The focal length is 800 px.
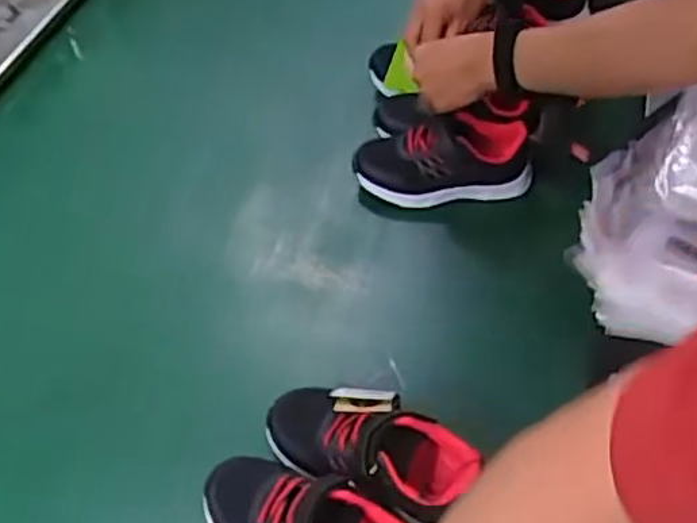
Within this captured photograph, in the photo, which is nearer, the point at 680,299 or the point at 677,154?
the point at 680,299

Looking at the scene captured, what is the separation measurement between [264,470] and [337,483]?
0.246ft

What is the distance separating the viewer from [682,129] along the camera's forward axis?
2.339 feet

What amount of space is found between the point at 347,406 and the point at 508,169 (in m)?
0.361

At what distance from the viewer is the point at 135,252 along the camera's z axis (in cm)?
107.3

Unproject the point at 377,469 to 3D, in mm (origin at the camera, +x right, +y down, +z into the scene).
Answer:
(22, 155, 597)

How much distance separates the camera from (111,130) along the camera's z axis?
3.787 feet

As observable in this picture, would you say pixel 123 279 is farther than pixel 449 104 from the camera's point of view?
Yes

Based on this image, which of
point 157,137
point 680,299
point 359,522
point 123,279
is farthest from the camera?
point 157,137

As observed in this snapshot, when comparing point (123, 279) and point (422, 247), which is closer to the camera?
point (422, 247)

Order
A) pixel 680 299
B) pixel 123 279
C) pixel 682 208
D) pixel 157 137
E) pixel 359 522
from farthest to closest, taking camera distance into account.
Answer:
pixel 157 137 → pixel 123 279 → pixel 682 208 → pixel 359 522 → pixel 680 299

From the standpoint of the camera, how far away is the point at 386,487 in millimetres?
601

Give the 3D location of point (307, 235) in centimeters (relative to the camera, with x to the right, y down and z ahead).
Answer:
(-4.4, -2.8, 87.1)

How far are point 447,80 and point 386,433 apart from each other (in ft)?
1.202

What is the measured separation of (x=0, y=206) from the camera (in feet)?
3.246

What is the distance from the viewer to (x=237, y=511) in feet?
2.020

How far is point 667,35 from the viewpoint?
60.1cm

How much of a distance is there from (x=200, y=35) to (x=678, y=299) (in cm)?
107.8

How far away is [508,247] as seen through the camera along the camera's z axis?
85.8 cm

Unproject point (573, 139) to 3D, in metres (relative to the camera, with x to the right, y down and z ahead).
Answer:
(0.248, -0.134, 0.867)

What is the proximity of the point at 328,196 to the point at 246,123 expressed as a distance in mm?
551

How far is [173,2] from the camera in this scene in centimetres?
133.2

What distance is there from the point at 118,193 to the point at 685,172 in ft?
2.376
